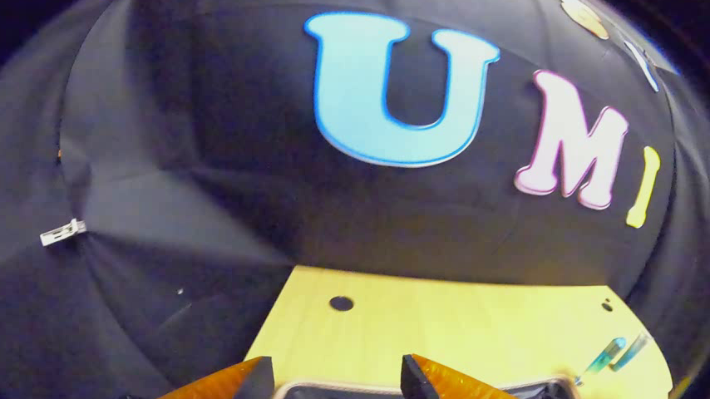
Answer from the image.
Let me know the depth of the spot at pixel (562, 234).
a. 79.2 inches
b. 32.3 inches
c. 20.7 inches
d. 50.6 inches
c. 20.7 inches
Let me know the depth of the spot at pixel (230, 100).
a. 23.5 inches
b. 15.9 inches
b. 15.9 inches
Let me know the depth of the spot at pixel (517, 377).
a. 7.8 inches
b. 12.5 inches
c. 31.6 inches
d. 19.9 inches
b. 12.5 inches
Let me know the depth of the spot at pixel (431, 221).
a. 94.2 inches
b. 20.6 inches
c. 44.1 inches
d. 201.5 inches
b. 20.6 inches
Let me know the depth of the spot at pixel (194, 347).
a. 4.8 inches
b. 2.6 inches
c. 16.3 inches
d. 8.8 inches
c. 16.3 inches
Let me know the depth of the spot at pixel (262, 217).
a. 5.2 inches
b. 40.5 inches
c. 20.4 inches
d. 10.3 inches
c. 20.4 inches
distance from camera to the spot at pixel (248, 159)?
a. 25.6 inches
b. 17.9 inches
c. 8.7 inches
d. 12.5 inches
b. 17.9 inches
